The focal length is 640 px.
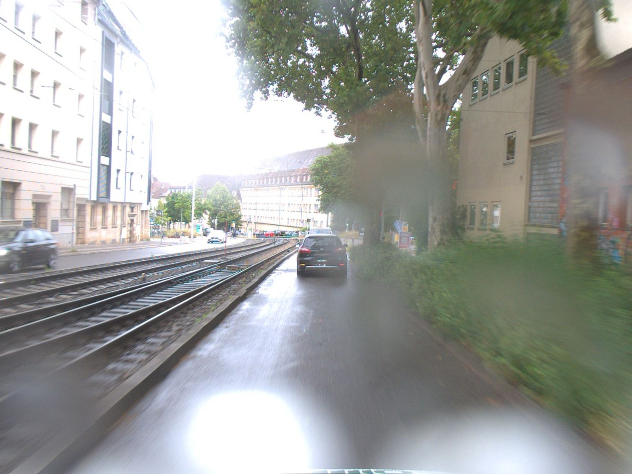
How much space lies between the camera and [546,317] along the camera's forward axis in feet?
20.0

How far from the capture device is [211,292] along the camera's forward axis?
1620 cm

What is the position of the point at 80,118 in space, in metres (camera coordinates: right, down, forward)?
(-16.00, -7.70, 43.67)

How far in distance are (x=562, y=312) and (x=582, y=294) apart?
0.25 metres

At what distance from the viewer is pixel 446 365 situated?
7573 millimetres

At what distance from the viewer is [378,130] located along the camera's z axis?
99.2ft

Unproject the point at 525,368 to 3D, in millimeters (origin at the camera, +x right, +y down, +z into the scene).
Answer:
(1835, 1098, 5556)

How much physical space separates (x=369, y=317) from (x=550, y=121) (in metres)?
15.1

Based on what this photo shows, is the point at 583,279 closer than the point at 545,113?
Yes

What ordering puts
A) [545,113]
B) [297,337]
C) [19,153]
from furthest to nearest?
[19,153] → [545,113] → [297,337]

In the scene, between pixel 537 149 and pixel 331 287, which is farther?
pixel 537 149

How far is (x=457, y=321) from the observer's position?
26.3 ft

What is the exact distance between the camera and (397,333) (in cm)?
1000

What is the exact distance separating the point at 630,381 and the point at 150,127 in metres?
68.3

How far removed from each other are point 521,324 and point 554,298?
1.97 feet

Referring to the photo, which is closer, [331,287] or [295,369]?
[295,369]

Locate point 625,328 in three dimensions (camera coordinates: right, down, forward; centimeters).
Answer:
(248, 70, 507)

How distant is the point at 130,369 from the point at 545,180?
65.4 ft

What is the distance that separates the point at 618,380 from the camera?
4402mm

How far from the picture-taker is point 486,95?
30.6 m

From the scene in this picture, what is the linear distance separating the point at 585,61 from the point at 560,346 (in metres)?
3.24

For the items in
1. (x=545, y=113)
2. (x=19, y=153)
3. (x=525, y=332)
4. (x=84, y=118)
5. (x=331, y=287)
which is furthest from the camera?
(x=84, y=118)

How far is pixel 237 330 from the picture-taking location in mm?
10318
